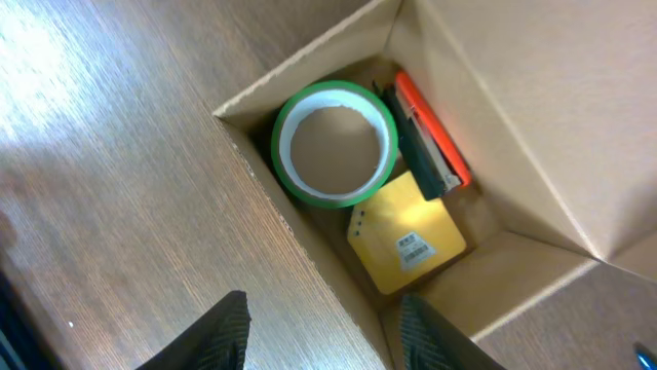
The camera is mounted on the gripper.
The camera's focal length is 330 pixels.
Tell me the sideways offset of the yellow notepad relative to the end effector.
I'd say 6.4 centimeters right.

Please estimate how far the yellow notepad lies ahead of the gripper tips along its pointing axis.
15.2 centimeters in the pointing direction.

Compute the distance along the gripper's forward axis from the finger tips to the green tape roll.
20.3 centimeters or so.

